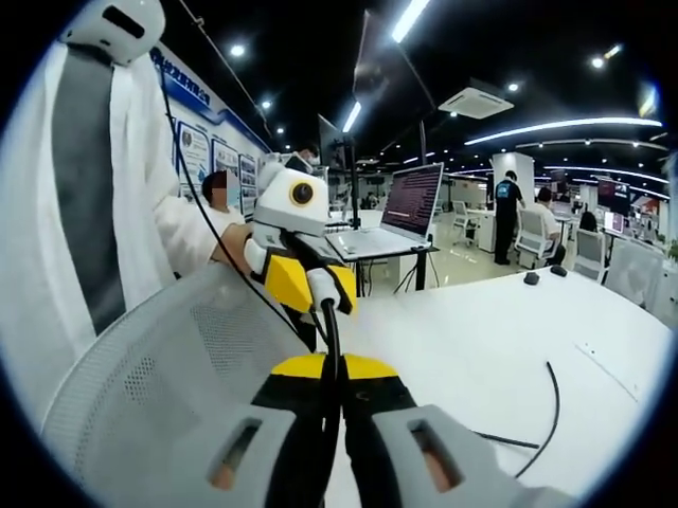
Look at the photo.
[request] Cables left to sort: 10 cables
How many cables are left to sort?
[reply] 10 cables
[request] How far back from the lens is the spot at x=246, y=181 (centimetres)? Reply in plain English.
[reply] Approximately 340.8 centimetres.
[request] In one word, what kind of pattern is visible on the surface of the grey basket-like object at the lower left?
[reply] Perforated
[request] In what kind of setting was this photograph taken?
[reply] A large indoor office
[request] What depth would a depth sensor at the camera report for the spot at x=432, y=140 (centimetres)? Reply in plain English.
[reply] It's 480.8 centimetres away.
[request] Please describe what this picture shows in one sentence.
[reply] A wide-angle view shows a gripper with yellow-tipped jaws holding a black cable above a white table, with another yellow and white device, a laptop and several people in a large office behind it.
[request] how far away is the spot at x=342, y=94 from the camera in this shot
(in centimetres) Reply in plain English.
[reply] The camera is 300.3 centimetres from the spot at x=342, y=94.
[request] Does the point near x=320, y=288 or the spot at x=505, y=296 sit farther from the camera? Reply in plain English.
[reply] The spot at x=505, y=296, I'd say.
